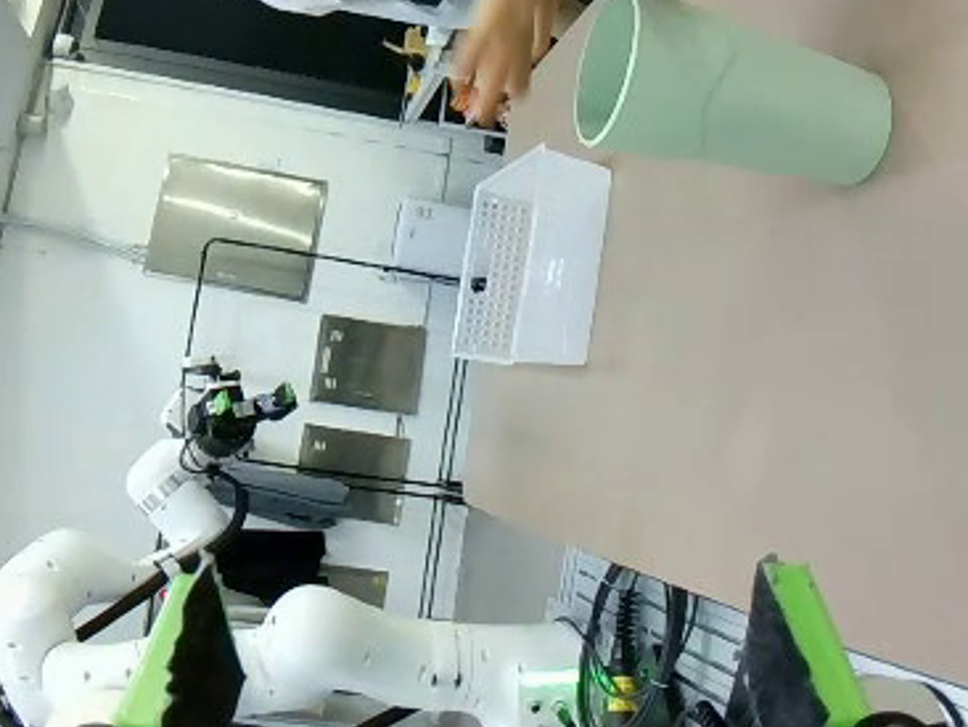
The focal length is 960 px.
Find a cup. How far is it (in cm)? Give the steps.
Position in the image: (726, 101)
Edges: (724, 165), (744, 26)
Size in pixels = sqrt((744 - 724)**2 + (165 - 26)**2) = 140 px
Actual size ~ 7.2 cm
Depth = focal length * actual size / size in pixels = 960 * 7.2 / 140 = 49.4 cm
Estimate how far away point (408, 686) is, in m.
1.025
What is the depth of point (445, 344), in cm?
448.4
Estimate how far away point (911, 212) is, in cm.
45.9
